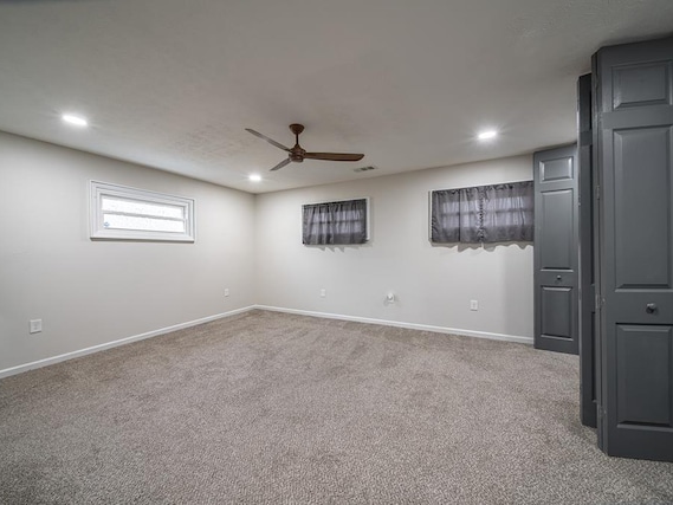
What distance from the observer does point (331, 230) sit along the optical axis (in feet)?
15.3

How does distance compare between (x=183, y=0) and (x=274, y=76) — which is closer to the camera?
(x=183, y=0)

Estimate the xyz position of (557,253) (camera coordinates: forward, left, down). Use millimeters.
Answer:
(3121, -2519, 11)

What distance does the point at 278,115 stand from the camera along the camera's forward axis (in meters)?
2.37

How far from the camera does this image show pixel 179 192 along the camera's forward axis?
4.18m

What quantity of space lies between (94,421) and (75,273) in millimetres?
1992

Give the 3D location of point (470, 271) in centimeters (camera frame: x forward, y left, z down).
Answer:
(374, -183, 26)

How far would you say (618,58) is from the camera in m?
1.56

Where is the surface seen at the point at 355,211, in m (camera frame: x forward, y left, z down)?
(4.47, -0.31, -0.68)

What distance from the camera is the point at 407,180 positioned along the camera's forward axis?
4.15 metres

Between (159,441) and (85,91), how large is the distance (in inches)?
98.4

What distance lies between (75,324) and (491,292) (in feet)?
16.6

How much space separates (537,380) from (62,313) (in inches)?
194

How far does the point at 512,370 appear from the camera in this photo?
268cm

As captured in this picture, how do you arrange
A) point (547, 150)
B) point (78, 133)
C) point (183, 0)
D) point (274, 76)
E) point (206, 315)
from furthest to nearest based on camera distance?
1. point (206, 315)
2. point (547, 150)
3. point (78, 133)
4. point (274, 76)
5. point (183, 0)

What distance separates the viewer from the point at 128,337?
11.6ft

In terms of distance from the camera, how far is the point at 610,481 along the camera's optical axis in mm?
1405

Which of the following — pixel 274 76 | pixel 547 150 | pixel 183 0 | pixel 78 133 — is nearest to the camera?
pixel 183 0

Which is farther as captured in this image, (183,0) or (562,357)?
(562,357)

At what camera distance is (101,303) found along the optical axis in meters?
3.31

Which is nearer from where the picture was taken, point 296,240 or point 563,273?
point 563,273

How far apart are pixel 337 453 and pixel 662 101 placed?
8.77 feet

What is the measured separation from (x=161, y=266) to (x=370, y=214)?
3.24m
